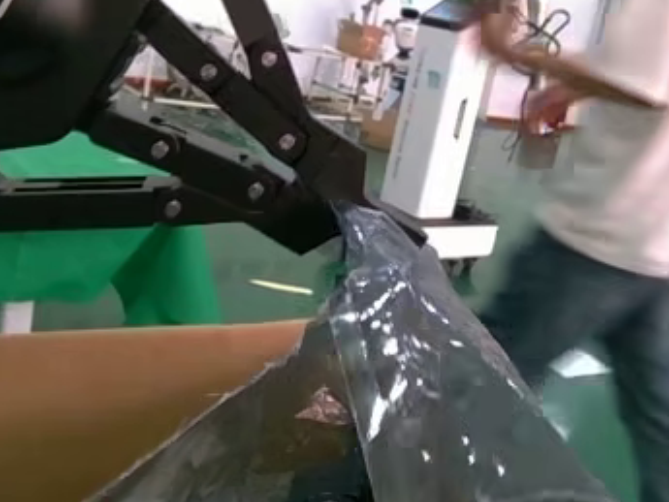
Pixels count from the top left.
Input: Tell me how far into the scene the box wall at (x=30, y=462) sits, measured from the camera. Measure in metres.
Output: Approximately 0.475 metres.
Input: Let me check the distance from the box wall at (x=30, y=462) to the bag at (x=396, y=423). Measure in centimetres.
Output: About 40.0 centimetres apart.
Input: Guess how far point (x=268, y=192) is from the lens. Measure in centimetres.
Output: 20.1 centimetres.
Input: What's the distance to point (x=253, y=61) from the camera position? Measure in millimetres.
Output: Looks like 192 millimetres.
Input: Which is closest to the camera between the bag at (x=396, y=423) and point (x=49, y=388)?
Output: the bag at (x=396, y=423)
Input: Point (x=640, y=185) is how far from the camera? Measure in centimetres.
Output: Maybe 129.1 centimetres.
